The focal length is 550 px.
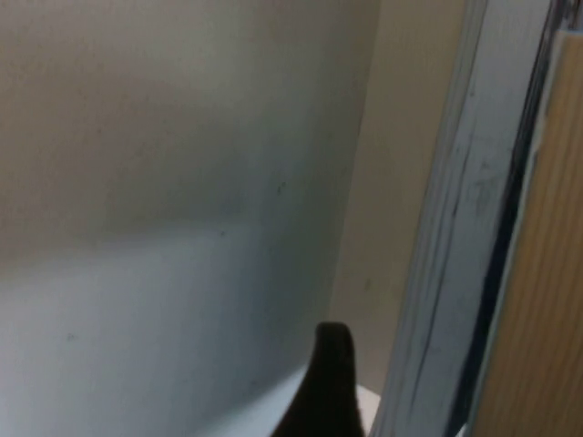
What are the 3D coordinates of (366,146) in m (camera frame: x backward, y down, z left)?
(-0.189, -0.027, -0.027)

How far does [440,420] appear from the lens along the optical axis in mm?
158

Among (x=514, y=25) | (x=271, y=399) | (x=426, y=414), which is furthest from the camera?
(x=271, y=399)

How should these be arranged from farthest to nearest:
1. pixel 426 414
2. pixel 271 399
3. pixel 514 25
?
pixel 271 399 → pixel 426 414 → pixel 514 25

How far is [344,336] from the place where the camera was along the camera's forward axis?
106mm

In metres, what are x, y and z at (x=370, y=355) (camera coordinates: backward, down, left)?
(-0.192, 0.045, -0.029)

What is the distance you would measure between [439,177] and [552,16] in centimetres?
4.7

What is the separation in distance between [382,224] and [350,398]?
110mm

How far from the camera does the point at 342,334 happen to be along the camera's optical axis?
10.6cm

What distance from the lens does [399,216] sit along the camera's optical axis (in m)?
0.183

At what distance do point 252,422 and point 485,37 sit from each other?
0.133 meters

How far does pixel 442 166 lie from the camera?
0.491 feet

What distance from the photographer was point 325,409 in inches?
3.13

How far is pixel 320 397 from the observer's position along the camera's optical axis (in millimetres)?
83

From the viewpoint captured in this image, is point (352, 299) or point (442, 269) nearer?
point (442, 269)

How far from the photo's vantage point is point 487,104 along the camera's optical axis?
143 mm

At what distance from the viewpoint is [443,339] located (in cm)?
15.4

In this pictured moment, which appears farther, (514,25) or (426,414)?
(426,414)

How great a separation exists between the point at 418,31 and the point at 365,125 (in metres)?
0.034

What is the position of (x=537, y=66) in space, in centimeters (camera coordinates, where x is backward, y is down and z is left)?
(-13.5, -3.9, -6.1)

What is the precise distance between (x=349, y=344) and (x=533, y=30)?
91 millimetres
